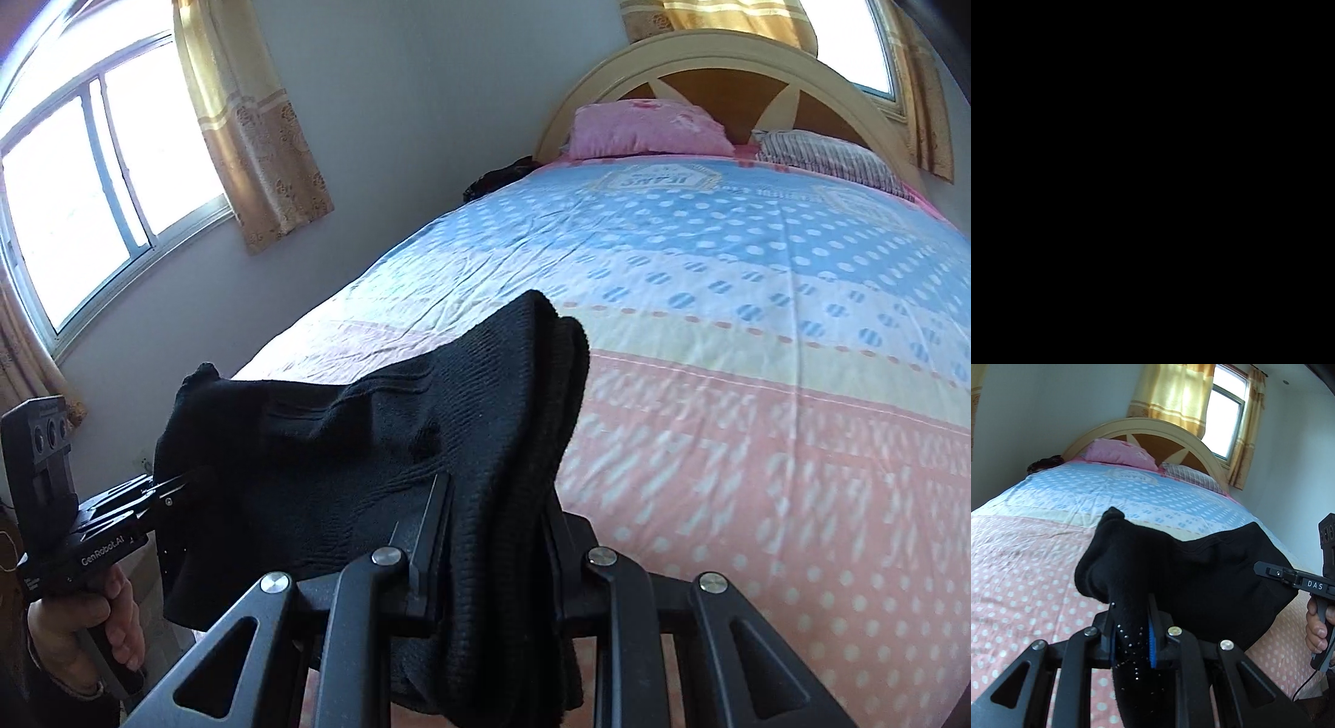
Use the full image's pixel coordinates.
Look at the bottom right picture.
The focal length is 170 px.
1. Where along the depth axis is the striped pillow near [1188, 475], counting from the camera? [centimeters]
149
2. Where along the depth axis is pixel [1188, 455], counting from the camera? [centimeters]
166
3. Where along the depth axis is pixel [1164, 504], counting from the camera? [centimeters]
67
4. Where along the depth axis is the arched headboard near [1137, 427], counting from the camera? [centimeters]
144
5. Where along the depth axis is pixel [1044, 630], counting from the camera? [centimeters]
16
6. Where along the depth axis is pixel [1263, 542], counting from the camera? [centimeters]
22
